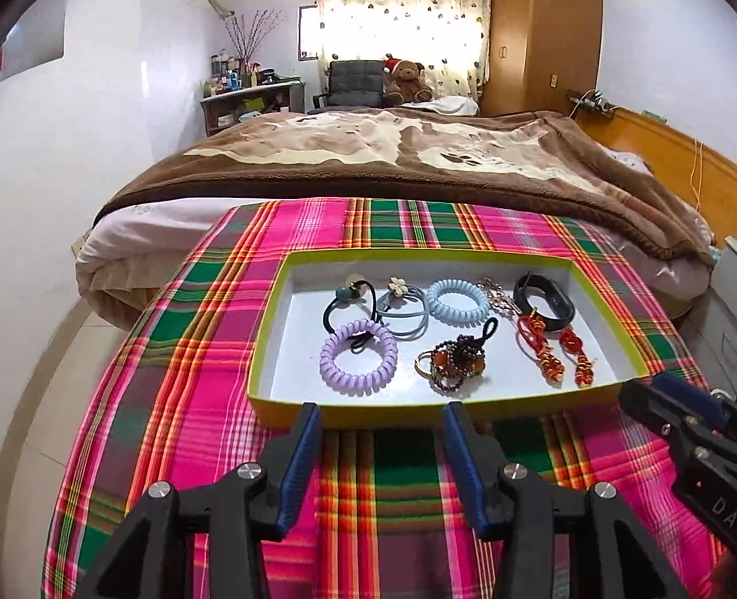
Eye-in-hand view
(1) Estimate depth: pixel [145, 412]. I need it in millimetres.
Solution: Approximately 178 millimetres
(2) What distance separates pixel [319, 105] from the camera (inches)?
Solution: Approximately 80.0 inches
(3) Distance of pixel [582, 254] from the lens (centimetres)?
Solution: Approximately 34.5 centimetres
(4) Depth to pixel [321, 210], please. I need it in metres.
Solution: Approximately 0.409 metres
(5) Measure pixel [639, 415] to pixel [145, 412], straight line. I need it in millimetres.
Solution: Approximately 306 millimetres
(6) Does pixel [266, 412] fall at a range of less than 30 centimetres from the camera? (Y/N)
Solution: Y
